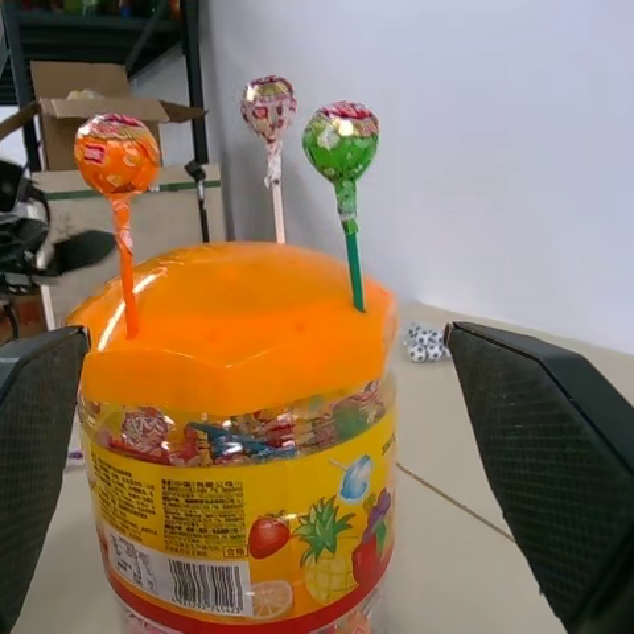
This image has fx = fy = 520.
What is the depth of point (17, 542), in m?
0.07
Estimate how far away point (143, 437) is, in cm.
18.3
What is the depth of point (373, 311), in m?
0.19
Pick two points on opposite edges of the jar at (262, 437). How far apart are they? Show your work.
Real size ≈ 12.2 cm
Opposite edges: (82, 437), (394, 437)
Size in pixels = 394 − 82 = 312 px
